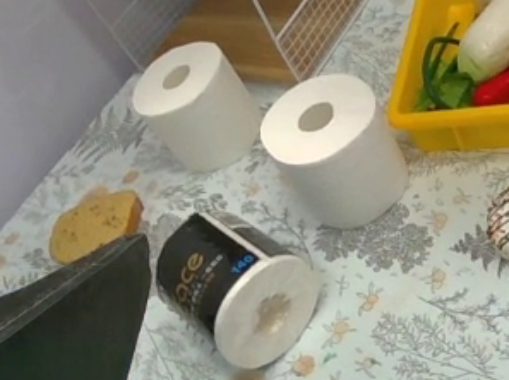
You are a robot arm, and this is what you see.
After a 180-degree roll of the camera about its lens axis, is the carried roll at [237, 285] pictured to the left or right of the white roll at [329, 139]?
Right

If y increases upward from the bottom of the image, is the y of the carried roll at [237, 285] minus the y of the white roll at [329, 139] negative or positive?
Negative

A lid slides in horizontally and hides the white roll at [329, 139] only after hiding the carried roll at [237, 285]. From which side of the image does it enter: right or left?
Left

